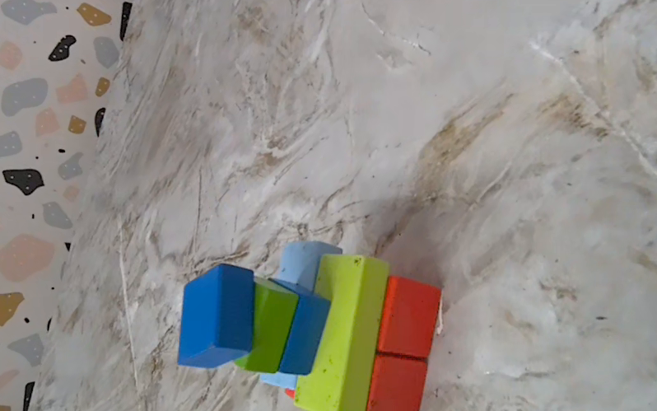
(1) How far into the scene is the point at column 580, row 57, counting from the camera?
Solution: 0.213 meters, roughly.
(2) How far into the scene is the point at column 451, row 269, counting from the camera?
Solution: 0.239 meters, roughly.
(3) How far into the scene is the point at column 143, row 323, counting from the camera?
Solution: 0.496 meters, roughly.
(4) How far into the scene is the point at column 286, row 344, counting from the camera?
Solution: 0.219 meters, roughly.
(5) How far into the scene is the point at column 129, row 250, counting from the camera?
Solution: 0.567 meters, roughly.
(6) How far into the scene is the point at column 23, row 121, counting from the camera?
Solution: 0.788 meters, roughly.
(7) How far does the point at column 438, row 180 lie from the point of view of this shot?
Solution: Depth: 0.259 meters.
